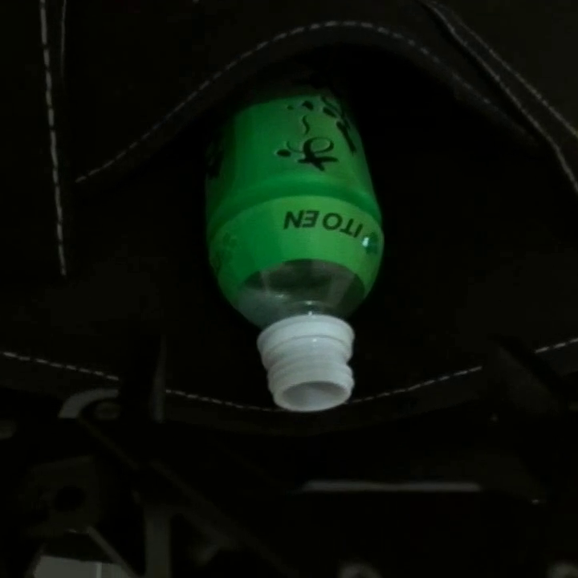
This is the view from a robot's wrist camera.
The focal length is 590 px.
Prompt: Which item is bigger in physical size, the small round green plastic bottle or the ribbed white plastic cap @ (306, 342)?
Response: the small round green plastic bottle

Prompt: Direction in the image for moving the ribbed white plastic cap @ (306, 342) to the small round green plastic bottle? Answer up or down.
Response: up

